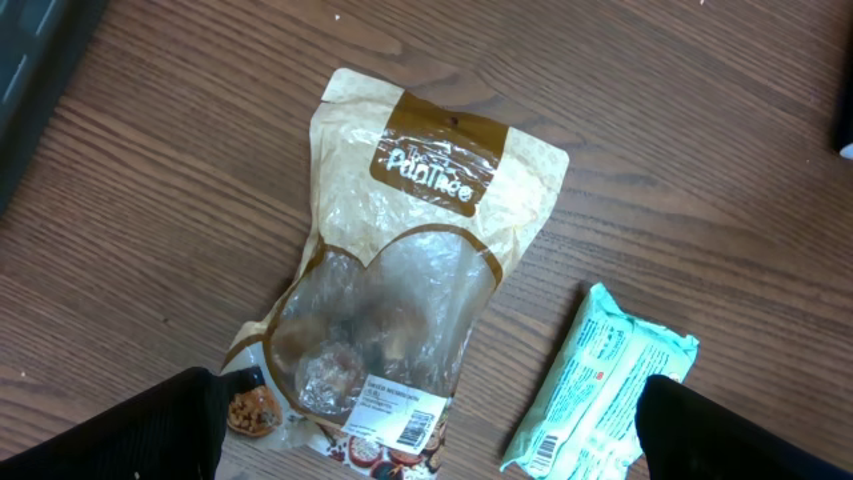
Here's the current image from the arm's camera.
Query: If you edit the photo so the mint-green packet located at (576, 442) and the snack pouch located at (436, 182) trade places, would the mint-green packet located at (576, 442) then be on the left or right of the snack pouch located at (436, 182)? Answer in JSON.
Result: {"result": "left"}
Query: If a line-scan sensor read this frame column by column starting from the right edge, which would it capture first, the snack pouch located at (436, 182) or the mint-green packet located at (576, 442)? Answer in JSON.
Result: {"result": "the mint-green packet"}
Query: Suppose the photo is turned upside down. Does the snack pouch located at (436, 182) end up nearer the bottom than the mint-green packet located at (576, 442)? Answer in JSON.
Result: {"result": "yes"}
